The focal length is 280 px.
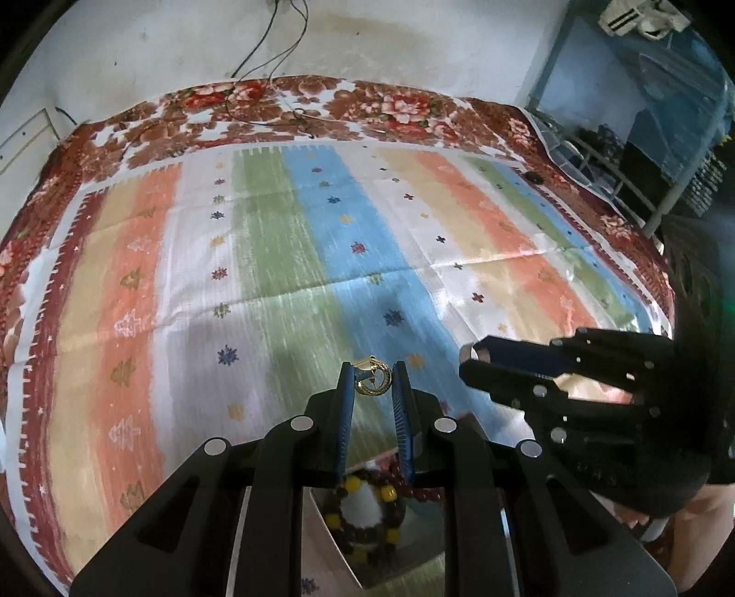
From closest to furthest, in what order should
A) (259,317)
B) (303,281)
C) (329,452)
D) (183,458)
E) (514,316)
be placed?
(329,452)
(183,458)
(259,317)
(303,281)
(514,316)

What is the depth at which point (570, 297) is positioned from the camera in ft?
1.444

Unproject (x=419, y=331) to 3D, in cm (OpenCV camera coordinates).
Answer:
(5.6, 3.3, 32.9)

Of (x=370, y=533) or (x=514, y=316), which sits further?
(x=514, y=316)

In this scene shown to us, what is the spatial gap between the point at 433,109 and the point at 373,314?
0.878 m

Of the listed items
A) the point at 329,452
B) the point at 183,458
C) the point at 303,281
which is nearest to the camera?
the point at 329,452

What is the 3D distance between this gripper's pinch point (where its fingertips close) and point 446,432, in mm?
60

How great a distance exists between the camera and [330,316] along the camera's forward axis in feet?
1.041

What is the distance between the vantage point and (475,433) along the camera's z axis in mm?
73

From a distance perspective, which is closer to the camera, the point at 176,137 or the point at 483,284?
the point at 483,284

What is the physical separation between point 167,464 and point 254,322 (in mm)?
180

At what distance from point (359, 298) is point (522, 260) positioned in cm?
33.3

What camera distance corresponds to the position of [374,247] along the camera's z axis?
15.67 inches

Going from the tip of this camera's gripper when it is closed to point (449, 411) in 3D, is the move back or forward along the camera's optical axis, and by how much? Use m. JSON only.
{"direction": "forward", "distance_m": 0.143}

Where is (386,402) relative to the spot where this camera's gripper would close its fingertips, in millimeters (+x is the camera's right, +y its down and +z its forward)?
(14, 65, 142)

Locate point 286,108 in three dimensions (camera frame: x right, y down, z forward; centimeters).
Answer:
(-25.8, -58.4, 67.0)

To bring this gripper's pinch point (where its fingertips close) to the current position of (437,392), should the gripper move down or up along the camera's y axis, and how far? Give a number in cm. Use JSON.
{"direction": "down", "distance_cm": 6.0}

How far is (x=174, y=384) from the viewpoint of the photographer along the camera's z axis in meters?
0.223

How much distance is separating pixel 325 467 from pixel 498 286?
411 mm

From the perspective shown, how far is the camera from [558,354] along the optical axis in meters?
0.134

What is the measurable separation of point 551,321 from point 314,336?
0.362 m

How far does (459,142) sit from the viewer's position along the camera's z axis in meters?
0.808

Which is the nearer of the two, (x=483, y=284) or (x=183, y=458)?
(x=183, y=458)

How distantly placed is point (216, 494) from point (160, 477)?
0.727 feet

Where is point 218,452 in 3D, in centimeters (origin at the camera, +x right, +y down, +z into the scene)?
(-4.3, 4.1, 6.2)

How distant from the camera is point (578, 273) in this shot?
1.640 feet

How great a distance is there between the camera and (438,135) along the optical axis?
79.1cm
